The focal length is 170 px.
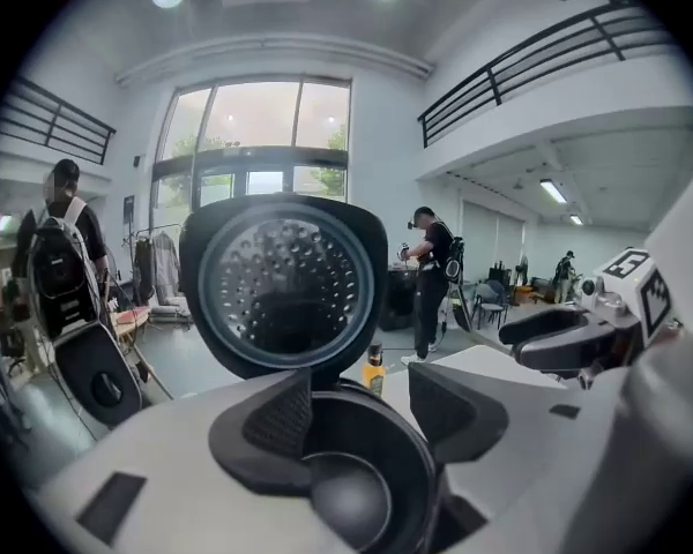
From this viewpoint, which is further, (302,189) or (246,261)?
(302,189)

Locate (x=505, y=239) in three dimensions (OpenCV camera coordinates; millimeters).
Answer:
(4334, -1053, 3656)

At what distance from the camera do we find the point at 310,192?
270.9 centimetres

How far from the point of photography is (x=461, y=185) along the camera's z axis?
2.915 m

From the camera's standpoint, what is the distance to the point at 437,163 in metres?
2.138

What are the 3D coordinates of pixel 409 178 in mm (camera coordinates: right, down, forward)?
(1077, -1734, 2684)

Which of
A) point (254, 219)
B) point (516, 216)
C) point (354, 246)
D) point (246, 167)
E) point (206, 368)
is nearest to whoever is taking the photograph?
point (254, 219)

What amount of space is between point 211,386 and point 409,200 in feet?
11.999

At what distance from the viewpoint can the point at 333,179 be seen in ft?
9.049

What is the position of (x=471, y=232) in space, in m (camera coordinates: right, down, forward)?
(2.793, -1.013, 3.295)

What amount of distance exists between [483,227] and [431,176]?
2.120m

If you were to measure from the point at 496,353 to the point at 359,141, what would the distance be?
3235 mm

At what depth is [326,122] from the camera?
2470 millimetres

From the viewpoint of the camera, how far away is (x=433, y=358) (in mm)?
1826

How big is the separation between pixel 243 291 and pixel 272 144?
3273 millimetres

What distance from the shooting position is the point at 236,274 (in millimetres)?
196

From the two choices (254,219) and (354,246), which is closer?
(254,219)

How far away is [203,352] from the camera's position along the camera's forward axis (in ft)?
5.548

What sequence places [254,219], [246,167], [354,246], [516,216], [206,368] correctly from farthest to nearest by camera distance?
[516,216] → [246,167] → [206,368] → [354,246] → [254,219]

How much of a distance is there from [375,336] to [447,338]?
108.7cm

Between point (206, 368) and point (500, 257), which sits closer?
point (206, 368)

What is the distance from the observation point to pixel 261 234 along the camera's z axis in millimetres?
193

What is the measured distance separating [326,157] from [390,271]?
7.238 ft
